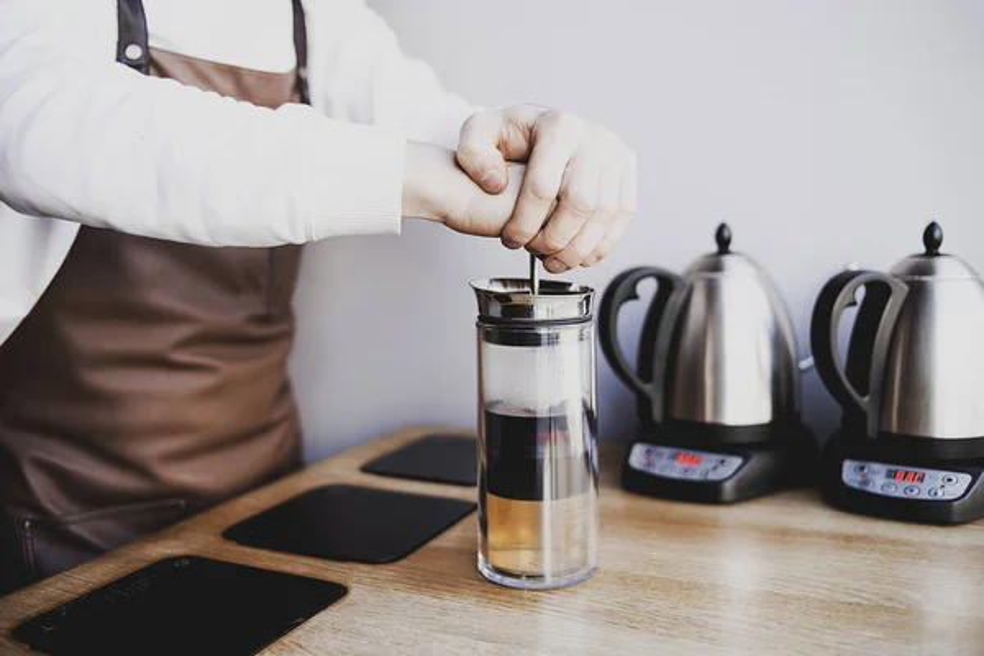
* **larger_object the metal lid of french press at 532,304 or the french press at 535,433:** the french press
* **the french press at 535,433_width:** 8 centimeters
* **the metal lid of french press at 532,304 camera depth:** 86 centimeters
